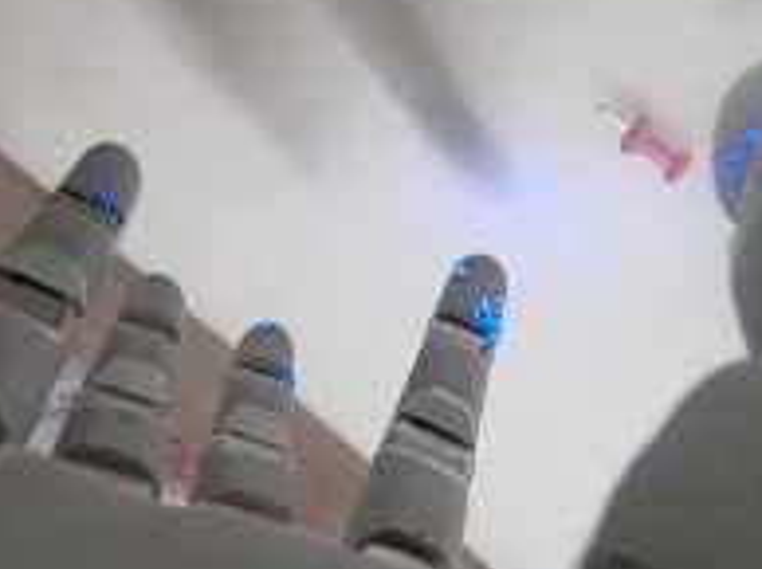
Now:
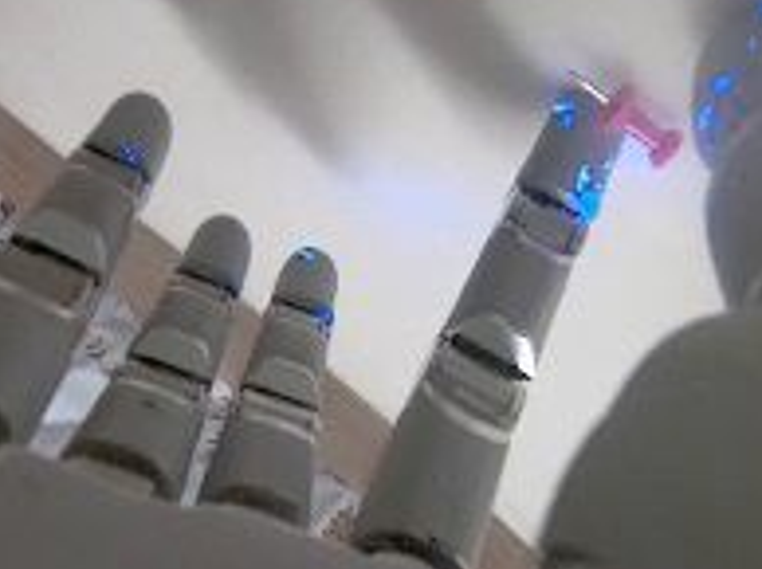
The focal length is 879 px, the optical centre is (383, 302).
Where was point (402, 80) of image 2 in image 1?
[448, 134]
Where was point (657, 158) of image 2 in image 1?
[670, 176]
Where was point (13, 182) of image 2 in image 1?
hidden
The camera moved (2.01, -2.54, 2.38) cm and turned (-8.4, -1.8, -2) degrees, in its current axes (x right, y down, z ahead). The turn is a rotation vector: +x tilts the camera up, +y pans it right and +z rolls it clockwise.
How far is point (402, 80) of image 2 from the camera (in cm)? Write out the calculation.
In image 1: (448, 134)
Lens distortion: small, but non-square pixels can throw off triangulation
Depth by eye ≈ 18.1 cm
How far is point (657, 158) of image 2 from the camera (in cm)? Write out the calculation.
In image 1: (670, 176)
Lens distortion: small, but non-square pixels can throw off triangulation
Depth by eye ≈ 15.6 cm
